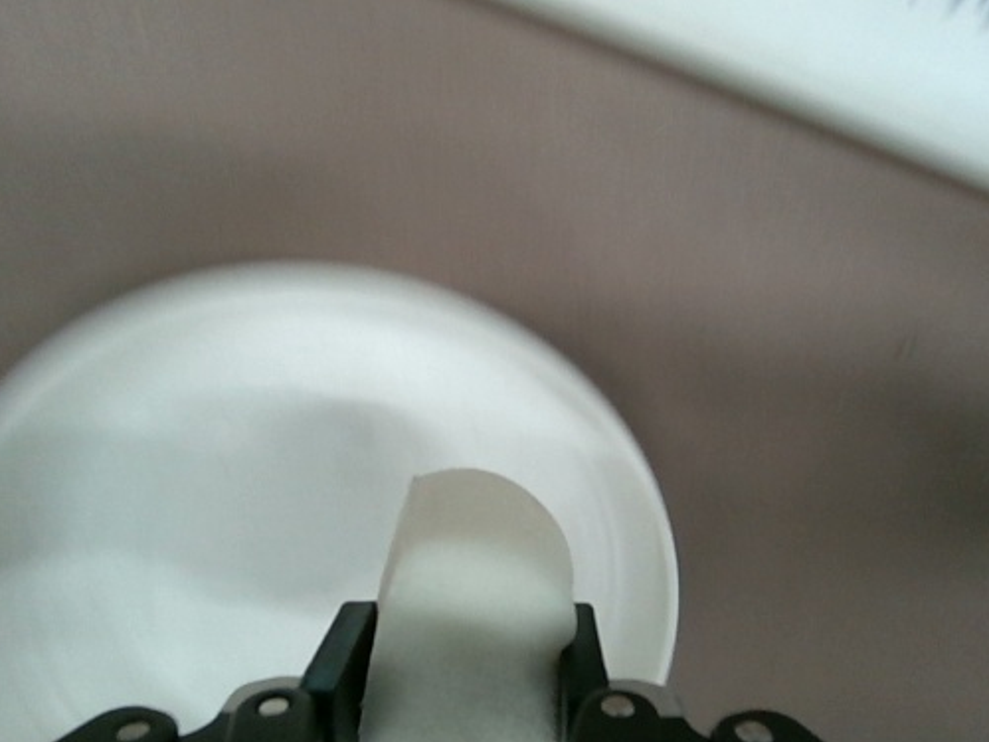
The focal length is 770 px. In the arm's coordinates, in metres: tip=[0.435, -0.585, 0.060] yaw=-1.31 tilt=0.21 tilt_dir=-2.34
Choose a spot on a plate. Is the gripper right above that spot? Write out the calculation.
Plate: pixel (171, 477)
Going straight down, the gripper lands at: (464, 676)
Offset right in the picture ≈ -0.076 m
Offset up in the picture ≈ 0.025 m
Picture right, in the arm's axes = (cos(yaw), sin(yaw)) = (cos(-1.31), sin(-1.31)) = (0.258, -0.966)
Picture up, in the arm's axes = (-sin(yaw), cos(yaw)) = (0.966, 0.258)
Move = offset right * picture right + offset up * picture up = -0.076 * (0.258, -0.966) + 0.025 * (0.966, 0.258) = (0.005, 0.080) m
Goal = tip + move = (0.435, -0.585) + (0.005, 0.080) = (0.440, -0.505) m
Distance to move = sqrt(0.005^2 + 0.080^2) = 0.080 m
Lined up (within 0.02 m)? 0.080 >= 0.02, so no
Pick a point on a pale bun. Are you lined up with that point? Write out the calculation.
Pale bun: pixel (467, 586)
Going straight down, the gripper lands at: (464, 676)
Offset right in the picture ≈ 0.001 m
Offset up in the picture ≈ 0.034 m
Picture right, in the arm's axes = (cos(yaw), sin(yaw)) = (cos(-1.31), sin(-1.31)) = (0.258, -0.966)
Picture up, in the arm's axes = (-sin(yaw), cos(yaw)) = (0.966, 0.258)
Move = offset right * picture right + offset up * picture up = 0.001 * (0.258, -0.966) + 0.034 * (0.966, 0.258) = (0.033, 0.008) m
Goal = tip + move = (0.435, -0.585) + (0.033, 0.008) = (0.468, -0.577) m
Distance to move = sqrt(0.033^2 + 0.008^2) = 0.034 m
Lined up (within 0.02 m)? 0.034 >= 0.02, so no
